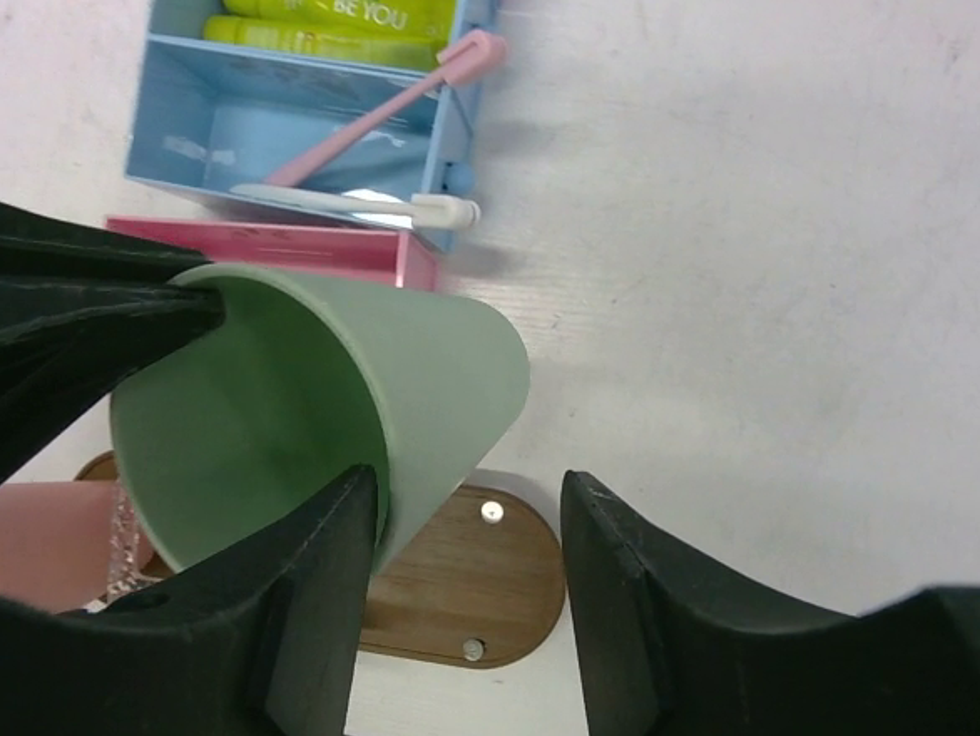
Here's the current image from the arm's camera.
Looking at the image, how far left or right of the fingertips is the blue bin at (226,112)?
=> 15.2 centimetres to the left
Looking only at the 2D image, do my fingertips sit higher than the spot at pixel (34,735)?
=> yes
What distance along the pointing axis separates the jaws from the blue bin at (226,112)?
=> 31.3 centimetres
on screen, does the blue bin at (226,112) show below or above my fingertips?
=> above
